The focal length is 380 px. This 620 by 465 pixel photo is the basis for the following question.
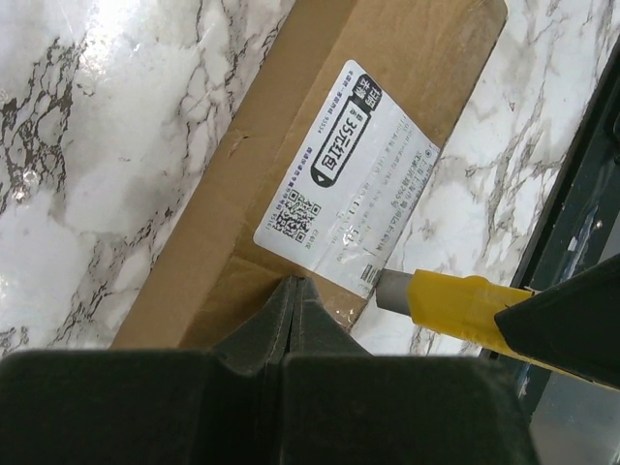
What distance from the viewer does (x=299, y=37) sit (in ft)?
0.534

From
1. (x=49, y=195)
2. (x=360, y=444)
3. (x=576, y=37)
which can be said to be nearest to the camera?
(x=360, y=444)

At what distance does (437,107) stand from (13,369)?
17.0 centimetres

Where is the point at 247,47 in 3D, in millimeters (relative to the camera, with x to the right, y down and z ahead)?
(-32, -94, 187)

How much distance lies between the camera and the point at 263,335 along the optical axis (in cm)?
8.8

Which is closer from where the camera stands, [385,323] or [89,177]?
[89,177]

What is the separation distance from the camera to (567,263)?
418 millimetres

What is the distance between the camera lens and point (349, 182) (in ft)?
0.492

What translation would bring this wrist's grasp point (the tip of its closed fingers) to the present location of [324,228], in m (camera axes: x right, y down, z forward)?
(0.011, -0.022, 0.000)

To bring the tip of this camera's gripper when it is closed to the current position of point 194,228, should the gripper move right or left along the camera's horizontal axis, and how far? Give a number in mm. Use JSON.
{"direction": "left", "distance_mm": 43}

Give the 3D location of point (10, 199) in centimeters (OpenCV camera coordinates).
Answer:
(-12.1, -1.5, 15.0)

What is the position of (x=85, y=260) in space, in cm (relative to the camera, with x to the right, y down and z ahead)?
(-10.2, 1.0, 16.9)

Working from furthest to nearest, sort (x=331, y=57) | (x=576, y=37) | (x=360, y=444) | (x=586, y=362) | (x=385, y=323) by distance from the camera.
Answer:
(x=576, y=37), (x=385, y=323), (x=331, y=57), (x=586, y=362), (x=360, y=444)

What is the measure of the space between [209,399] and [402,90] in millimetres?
145

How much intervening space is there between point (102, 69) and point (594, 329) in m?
0.200

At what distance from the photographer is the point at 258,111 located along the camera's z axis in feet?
0.520

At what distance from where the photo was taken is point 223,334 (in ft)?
0.440

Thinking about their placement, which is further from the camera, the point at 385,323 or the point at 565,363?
the point at 385,323

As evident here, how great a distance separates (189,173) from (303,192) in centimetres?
7.4

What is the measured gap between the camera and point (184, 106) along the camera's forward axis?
0.582 feet

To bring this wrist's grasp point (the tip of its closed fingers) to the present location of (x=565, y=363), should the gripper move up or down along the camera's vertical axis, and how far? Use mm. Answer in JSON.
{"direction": "down", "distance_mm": 18}

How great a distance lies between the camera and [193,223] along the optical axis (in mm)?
162

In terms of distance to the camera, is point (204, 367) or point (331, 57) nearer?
point (204, 367)

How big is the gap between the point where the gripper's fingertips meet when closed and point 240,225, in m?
0.035

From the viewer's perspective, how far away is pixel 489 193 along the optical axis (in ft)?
1.040

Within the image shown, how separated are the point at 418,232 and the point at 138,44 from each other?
21.0 cm

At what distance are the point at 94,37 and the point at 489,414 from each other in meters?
0.188
